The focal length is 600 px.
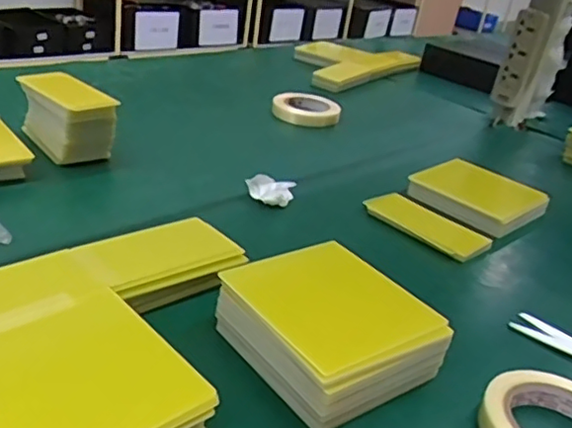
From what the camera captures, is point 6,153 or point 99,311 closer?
point 99,311

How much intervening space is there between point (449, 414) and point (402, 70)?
101.0cm

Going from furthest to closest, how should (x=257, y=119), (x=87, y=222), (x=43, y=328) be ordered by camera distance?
(x=257, y=119), (x=87, y=222), (x=43, y=328)

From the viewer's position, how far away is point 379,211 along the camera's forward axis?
75.1 cm

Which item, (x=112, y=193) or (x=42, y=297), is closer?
(x=42, y=297)

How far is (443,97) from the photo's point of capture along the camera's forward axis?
4.181 feet

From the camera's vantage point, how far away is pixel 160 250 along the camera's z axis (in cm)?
52.7

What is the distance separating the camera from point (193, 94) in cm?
109.5

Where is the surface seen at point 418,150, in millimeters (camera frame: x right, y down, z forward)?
(231, -110, 1072)

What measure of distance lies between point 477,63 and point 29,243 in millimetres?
1087

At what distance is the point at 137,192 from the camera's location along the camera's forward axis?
30.11 inches

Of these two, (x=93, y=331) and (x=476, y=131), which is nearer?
(x=93, y=331)

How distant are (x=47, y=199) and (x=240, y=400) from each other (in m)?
0.373

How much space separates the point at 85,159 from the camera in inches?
30.14

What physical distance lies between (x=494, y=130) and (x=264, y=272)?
73.4cm

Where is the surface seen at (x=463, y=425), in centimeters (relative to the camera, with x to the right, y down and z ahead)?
(13.5, 16.1, 46.2)

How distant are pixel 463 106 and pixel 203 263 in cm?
87.2

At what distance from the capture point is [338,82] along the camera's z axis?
47.38 inches

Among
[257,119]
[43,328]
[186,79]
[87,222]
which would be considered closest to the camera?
[43,328]

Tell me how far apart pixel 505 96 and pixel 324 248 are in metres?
0.676

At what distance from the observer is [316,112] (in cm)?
104.0

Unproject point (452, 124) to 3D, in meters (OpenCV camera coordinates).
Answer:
(0.309, -0.167, 1.140)

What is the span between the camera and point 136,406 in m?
0.395
